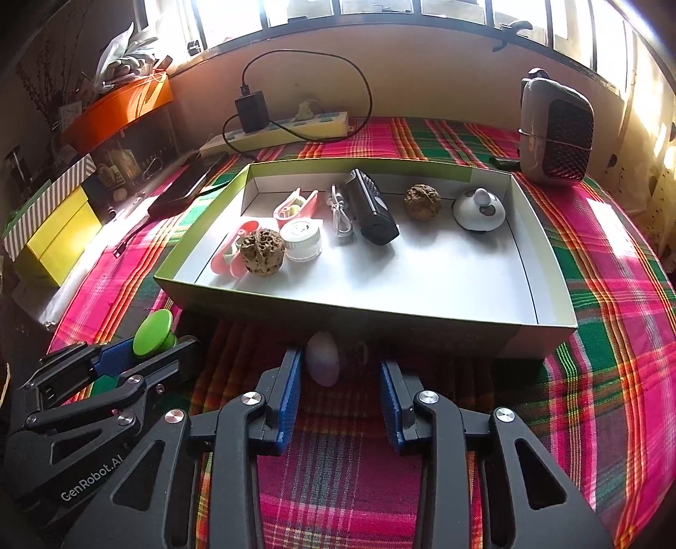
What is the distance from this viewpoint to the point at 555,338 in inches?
3.61

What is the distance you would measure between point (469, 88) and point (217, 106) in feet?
1.645

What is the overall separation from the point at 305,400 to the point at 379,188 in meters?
0.177

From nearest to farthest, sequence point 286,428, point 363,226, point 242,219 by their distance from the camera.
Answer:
point 286,428 < point 363,226 < point 242,219

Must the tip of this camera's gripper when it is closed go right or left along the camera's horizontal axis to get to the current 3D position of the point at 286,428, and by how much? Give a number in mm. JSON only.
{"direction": "left", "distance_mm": 17}

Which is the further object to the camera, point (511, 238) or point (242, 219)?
point (242, 219)

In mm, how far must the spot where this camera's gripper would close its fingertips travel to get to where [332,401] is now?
24

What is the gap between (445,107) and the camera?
37.5 cm

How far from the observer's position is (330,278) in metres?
0.165

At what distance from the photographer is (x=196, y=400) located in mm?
121

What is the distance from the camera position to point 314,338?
0.381 ft

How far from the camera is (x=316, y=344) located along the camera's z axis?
113 millimetres

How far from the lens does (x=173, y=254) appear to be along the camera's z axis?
15.1 cm

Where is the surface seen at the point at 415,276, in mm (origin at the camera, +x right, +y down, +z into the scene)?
(50, -4, 157)

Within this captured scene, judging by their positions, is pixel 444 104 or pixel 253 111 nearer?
pixel 253 111

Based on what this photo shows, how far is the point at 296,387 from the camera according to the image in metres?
0.095

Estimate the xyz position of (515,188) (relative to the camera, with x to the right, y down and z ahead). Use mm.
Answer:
(142, -75, 160)

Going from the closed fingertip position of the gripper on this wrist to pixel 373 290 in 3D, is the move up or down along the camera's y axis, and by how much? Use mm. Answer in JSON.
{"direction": "up", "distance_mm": 32}

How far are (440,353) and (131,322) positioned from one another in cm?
22.6

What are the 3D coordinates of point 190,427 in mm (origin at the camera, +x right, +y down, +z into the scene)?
(-47, 46, 65)

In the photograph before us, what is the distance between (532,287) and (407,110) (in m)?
0.418

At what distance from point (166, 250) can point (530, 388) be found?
0.308 m

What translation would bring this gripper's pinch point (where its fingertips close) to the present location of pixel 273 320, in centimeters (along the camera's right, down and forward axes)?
(-3.4, -1.7, 0.3)

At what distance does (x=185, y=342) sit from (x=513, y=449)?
0.148 metres

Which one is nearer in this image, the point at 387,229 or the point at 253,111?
the point at 387,229

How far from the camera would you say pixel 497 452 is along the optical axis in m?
0.051

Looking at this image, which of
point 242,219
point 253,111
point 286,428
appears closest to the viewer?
point 286,428
